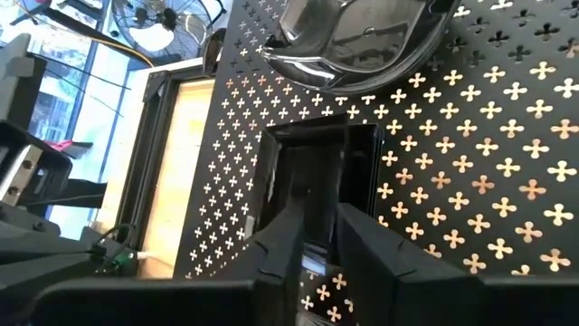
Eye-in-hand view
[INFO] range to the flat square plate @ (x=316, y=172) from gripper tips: 4.7cm.
